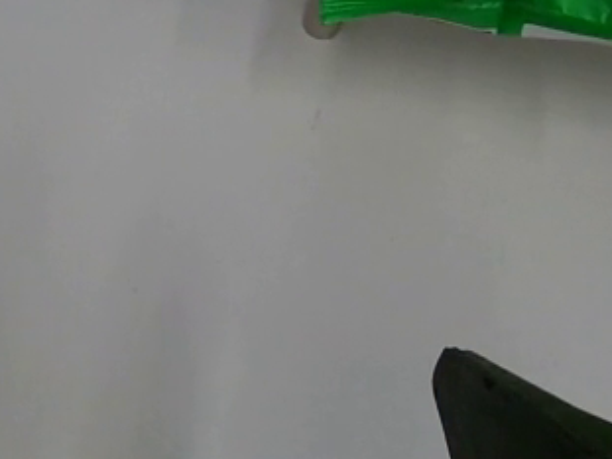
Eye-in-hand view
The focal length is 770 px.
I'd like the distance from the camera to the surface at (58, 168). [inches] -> 15.6 in, roughly.
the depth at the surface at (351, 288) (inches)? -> 15.9 in.
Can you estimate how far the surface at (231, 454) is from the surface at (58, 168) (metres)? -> About 0.173 m.
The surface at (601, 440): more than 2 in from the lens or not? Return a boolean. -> true
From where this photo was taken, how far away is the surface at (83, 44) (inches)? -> The camera is 16.8 in from the surface at (83, 44).
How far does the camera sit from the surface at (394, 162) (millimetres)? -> Its depth is about 435 mm.
